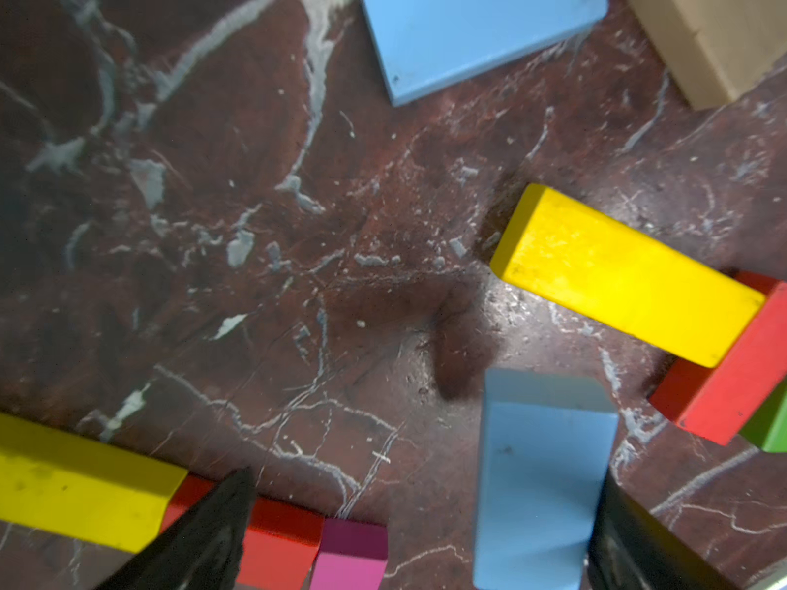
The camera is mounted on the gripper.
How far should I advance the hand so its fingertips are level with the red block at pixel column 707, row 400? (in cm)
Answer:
3.3 centimeters.
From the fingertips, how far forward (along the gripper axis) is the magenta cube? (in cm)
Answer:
1.7 centimeters.
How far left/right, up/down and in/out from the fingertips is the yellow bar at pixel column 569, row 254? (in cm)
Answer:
Right: 4.9 centimeters, up: 5.1 centimeters, forward: 3.7 centimeters.
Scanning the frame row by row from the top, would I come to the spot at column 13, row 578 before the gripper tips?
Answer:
No.
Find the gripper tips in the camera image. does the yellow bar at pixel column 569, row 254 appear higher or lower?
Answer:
Higher.
